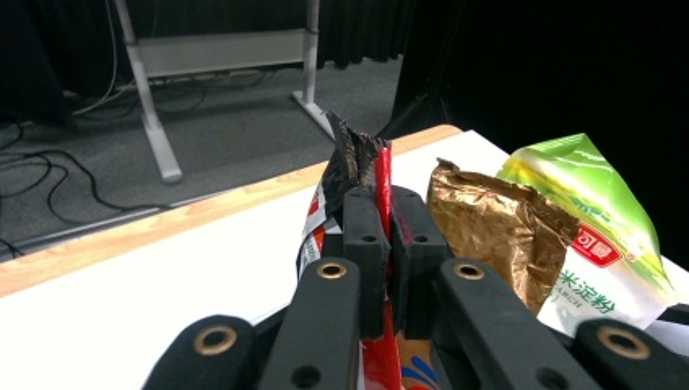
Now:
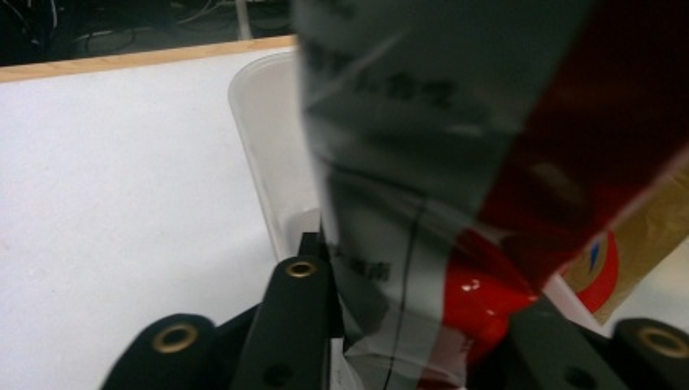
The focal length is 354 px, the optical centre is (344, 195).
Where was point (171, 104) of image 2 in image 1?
[135, 303]
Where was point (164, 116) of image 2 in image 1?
[132, 317]
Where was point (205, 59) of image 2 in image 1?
[155, 245]
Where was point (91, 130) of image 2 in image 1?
[67, 348]
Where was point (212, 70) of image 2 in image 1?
[164, 257]
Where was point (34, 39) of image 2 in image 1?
out of view
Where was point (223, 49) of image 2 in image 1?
[166, 225]
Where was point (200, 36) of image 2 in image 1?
[103, 126]
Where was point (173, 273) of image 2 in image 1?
out of view
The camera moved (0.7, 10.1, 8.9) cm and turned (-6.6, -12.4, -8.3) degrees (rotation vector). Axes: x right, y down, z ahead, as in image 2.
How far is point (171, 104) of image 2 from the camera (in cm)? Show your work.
In image 1: (135, 303)
Lens distortion: small
Corrected for the turn = (135, 303) rotated by (6.6, 12.4, 8.3) degrees = (222, 229)
Parallax in y = 229 − 104 = 125 px
Pixels from centre = 229 − 195 = 34 px
Depth = (focal length × move down − pixels from centre × move ahead) / parallax = (354 × 10.1 − 34 × 8.9) / 125 = (3575.4 − 302.6) / 125 = 3272.8 / 125 = 26.2 cm
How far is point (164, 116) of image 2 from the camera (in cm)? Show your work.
In image 1: (132, 317)
Lens distortion: small
Corrected for the turn = (132, 317) rotated by (6.6, 12.4, 8.3) degrees = (219, 241)
Parallax in y = 241 − 116 = 125 px
Pixels from centre = 241 − 195 = 46 px
Depth = (focal length × move down − pixels from centre × move ahead) / parallax = (354 × 10.1 − 46 × 8.9) / 125 = (3575.4 − 409.4) / 125 = 3166 / 125 = 25.3 cm
